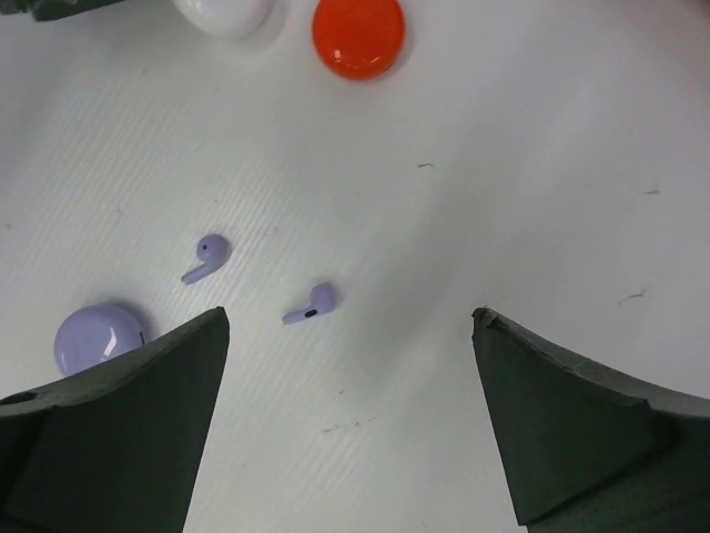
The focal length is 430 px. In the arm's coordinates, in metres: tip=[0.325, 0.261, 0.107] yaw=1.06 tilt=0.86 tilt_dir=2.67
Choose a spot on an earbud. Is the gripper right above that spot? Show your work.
Earbud: at (213, 247)
Where the gripper would land: (358, 292)
Error right in the image: about -0.079 m
Error up in the image: about 0.026 m
Image right, in the arm's axes = (cos(yaw), sin(yaw)) = (cos(1.06), sin(1.06)) = (0.489, 0.872)
Image up, in the arm's axes = (-sin(yaw), cos(yaw)) = (-0.872, 0.489)
Move = error right * image right + error up * image up = -0.079 * (0.489, 0.872) + 0.026 * (-0.872, 0.489) = (-0.061, -0.056) m
Target = tip + move = (0.325, 0.261) + (-0.061, -0.056) = (0.264, 0.205) m
Distance to move = sqrt((-0.061)^2 + (-0.056)^2) = 0.083 m
Lined up (within 0.02 m)? 0.083 >= 0.02, so no
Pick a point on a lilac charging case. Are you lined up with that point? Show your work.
Lilac charging case: at (97, 333)
Where the gripper would land: (358, 292)
Error right in the image: about -0.143 m
Error up in the image: about -0.022 m
Image right, in the arm's axes = (cos(yaw), sin(yaw)) = (cos(1.06), sin(1.06)) = (0.489, 0.872)
Image up, in the arm's axes = (-sin(yaw), cos(yaw)) = (-0.872, 0.489)
Move = error right * image right + error up * image up = -0.143 * (0.489, 0.872) + (-0.022) * (-0.872, 0.489) = (-0.051, -0.135) m
Target = tip + move = (0.325, 0.261) + (-0.051, -0.135) = (0.274, 0.126) m
Distance to move = sqrt((-0.051)^2 + (-0.135)^2) = 0.144 m
Lined up (within 0.02 m)? 0.144 >= 0.02, so no
